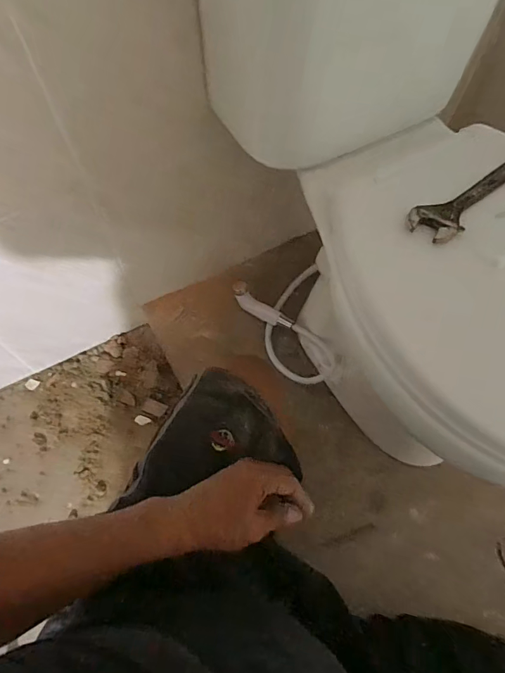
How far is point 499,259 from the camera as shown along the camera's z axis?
460 millimetres

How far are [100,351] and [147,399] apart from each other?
0.504 ft

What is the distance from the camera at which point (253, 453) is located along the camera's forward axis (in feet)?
1.94

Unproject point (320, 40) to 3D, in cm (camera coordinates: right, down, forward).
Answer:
(7.7, -33.3, 49.7)

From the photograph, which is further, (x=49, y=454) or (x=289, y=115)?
(x=49, y=454)

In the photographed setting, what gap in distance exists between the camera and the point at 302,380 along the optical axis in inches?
32.75

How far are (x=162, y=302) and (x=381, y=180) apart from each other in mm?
534

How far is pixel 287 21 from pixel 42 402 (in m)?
0.79

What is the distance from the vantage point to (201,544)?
41.2 cm

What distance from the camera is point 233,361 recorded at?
0.88m

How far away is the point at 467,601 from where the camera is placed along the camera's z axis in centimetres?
68.8

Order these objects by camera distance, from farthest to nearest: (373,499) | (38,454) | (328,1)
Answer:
(38,454) → (373,499) → (328,1)

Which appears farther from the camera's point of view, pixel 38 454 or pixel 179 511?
pixel 38 454

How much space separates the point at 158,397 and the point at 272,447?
1.243 ft

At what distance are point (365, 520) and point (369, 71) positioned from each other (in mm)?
682

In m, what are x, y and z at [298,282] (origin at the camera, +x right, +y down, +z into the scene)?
(0.097, -0.113, 0.932)

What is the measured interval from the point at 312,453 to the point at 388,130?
1.752 ft

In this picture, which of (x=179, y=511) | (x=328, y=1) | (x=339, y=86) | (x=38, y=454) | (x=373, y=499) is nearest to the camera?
(x=179, y=511)

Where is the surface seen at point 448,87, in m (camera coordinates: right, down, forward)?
(0.256, -0.325, 0.574)

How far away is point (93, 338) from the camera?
0.94 m

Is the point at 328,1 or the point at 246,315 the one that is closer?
the point at 328,1

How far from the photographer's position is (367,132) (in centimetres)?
56.0

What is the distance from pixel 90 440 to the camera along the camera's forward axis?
0.87 metres
